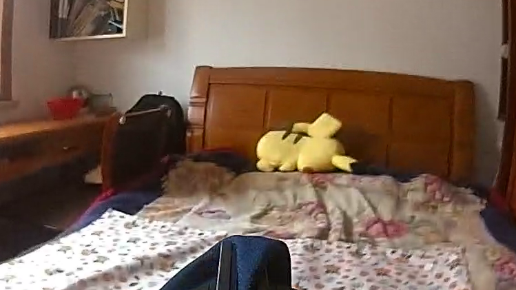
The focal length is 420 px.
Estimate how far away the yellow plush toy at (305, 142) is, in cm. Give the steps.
Physical size: about 38.8 cm
Edge pixels: (258, 142), (339, 142)
Size in the image = 339 - 258 = 81 px
Distance = focal length * physical size / size in the image = 420 * 38.8 / 81 = 201.2 cm
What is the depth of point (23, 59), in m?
2.16
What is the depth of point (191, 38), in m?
2.37
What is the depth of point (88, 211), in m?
1.51
